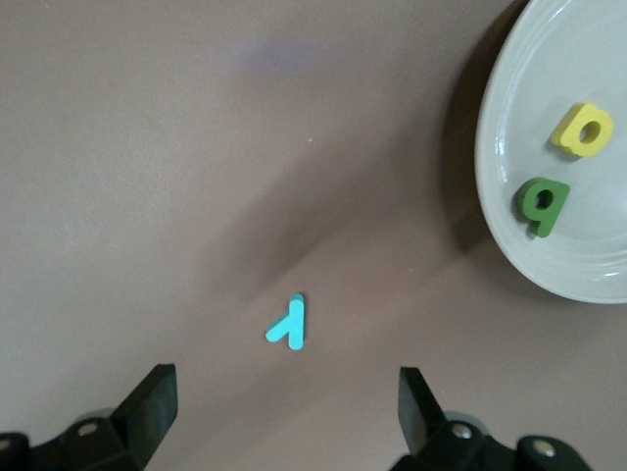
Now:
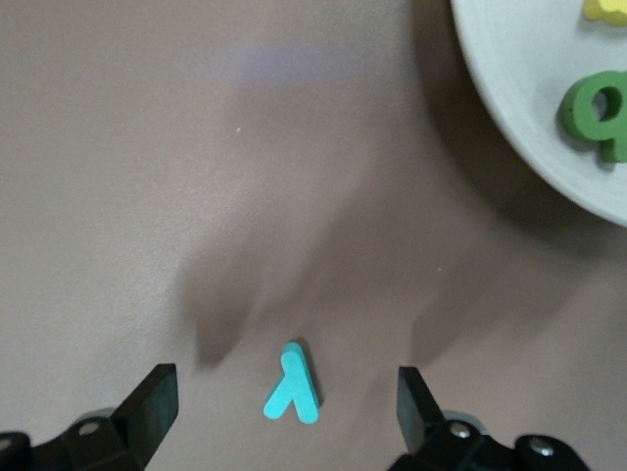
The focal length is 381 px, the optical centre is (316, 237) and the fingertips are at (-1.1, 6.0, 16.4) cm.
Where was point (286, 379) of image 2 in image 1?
[289, 318]
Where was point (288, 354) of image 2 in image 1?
[295, 302]
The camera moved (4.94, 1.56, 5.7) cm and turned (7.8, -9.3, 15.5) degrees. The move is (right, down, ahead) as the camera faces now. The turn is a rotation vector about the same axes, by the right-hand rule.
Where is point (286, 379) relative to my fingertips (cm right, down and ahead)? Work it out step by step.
In image 1: (289, 318)
Lens distortion: small
With the camera's turn undone = (289, 318) rotated by (-7.8, 9.3, -15.5) degrees = (381, 370)
Disparity in x = 381 - 286 = 95 px
Pixels from centre = 381 - 316 = 65 px
Depth = (focal length * move right - pixels from centre * move ahead) / disparity = (381 * 4.94 - 65 * 5.7) / 95 = (1882.14 - 370.5) / 95 = 1511.64 / 95 = 15.9 cm
Right of the camera = (x - centre x) * depth / focal length = (286 - 316) * 15.9 / 381 = -1.3 cm
Down from the camera = (y - centre y) * depth / focal length = (379 - 237) * 15.9 / 381 = 5.9 cm
From the fingertips = (right, down, depth) - fingertips = (-1.3, 5.9, 15.9) - (-1.1, 6.0, 16.4) = (-0.2, -0.1, -0.5) cm
Would the fingertips close on that exact spot? yes
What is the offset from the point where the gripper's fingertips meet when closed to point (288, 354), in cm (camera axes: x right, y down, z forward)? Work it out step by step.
In image 1: (295, 302)
Lens distortion: small
With the camera's turn undone = (295, 302) rotated by (-7.8, 9.3, -15.5) degrees = (383, 352)
Disparity in x = 383 - 288 = 95 px
Pixels from centre = 383 - 316 = 67 px
Depth = (focal length * move right - pixels from centre * move ahead) / disparity = (381 * 4.94 - 67 * 5.7) / 95 = (1882.14 - 381.9) / 95 = 1500.24 / 95 = 15.8 cm
Right of the camera = (x - centre x) * depth / focal length = (288 - 316) * 15.8 / 381 = -1.2 cm
Down from the camera = (y - centre y) * depth / focal length = (354 - 237) * 15.8 / 381 = 4.9 cm
From the fingertips = (right, down, depth) - fingertips = (-1.2, 4.9, 15.8) - (-1.1, 6.0, 16.4) = (-0.1, -1.1, -0.6) cm
Would the fingertips close on that exact spot? maybe
